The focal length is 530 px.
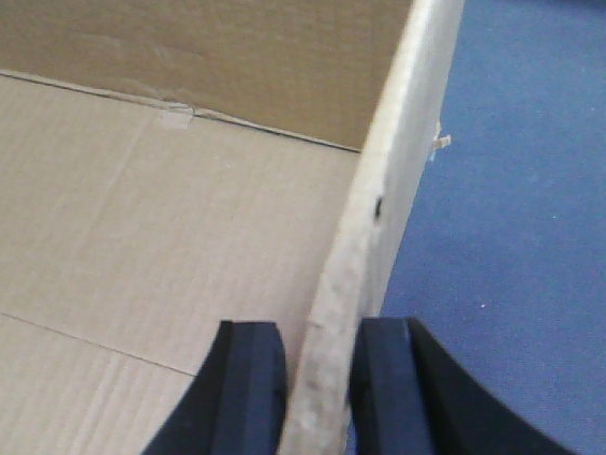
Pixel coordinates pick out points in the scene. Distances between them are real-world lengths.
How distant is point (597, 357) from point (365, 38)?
37.2cm

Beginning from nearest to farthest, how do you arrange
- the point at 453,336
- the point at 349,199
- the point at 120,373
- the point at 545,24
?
1. the point at 349,199
2. the point at 120,373
3. the point at 453,336
4. the point at 545,24

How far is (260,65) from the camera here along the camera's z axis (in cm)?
28.8

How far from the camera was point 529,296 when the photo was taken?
499 millimetres

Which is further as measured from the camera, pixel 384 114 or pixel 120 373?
pixel 120 373

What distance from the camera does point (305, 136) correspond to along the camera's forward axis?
336 mm

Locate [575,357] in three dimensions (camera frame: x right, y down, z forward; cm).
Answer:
(23.6, 11.3, 46.4)

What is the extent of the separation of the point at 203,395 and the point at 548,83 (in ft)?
2.23

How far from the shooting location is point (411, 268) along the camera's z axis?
457 mm

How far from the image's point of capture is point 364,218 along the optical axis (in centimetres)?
10.4

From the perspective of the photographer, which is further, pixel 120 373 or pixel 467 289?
pixel 467 289

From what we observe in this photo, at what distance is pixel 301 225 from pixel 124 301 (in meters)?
0.11

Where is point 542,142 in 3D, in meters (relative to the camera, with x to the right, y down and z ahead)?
(0.271, -0.097, 0.599)

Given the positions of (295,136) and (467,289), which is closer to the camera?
(295,136)

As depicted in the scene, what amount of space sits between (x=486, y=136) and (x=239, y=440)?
1.893 ft

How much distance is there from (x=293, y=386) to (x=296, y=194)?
0.24 m

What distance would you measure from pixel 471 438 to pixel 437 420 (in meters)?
0.01

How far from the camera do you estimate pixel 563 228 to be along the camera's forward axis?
540mm

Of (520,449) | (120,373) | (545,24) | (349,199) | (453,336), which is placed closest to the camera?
(520,449)

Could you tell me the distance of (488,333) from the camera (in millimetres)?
479

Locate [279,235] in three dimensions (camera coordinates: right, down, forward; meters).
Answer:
(-0.014, 0.005, 0.311)

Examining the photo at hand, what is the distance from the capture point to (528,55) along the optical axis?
2.217 ft

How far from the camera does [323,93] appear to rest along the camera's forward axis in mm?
292
